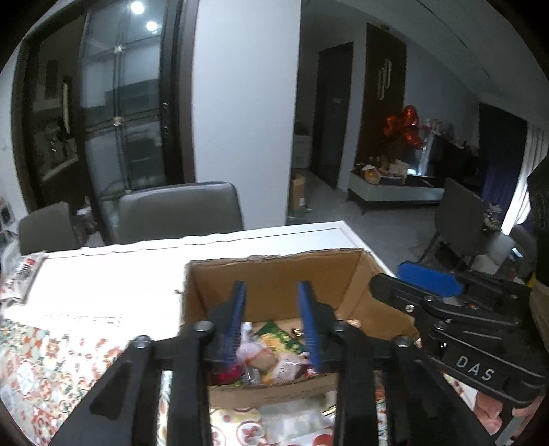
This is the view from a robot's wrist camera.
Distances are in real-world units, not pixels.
1. Between the point at (294, 217) and the point at (406, 224), how far is it? A rough figure will do. Don't use digits.
one hundred fifty centimetres
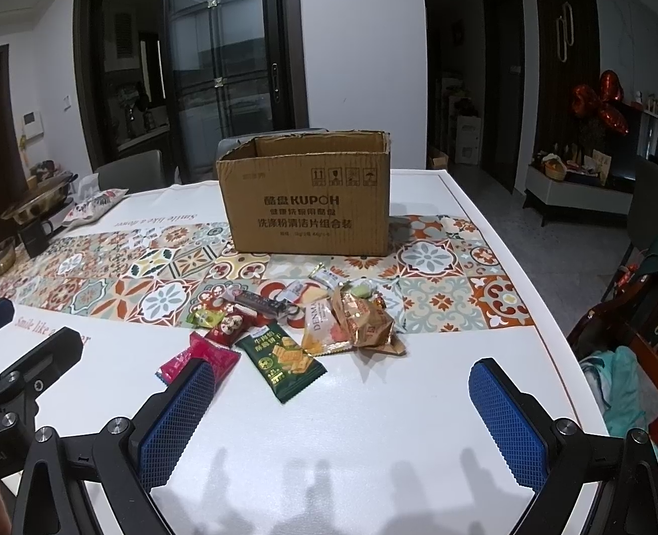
2. Between the point at (306, 246) and the point at (517, 82), how far is it? A rough figure will do. Don't use digits.
two hundred eighty-eight centimetres
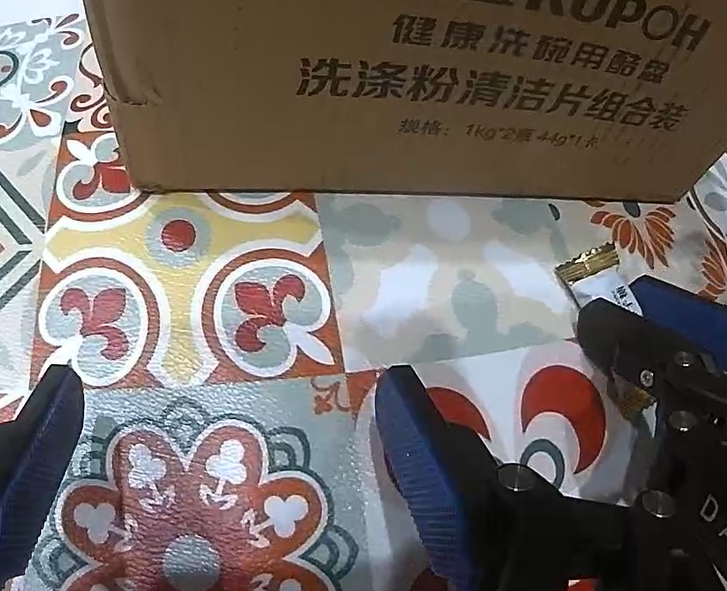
3. Between the point at (549, 463) and the point at (215, 203), how far is it? A rough figure will do. Don't use digits.
thirteen centimetres
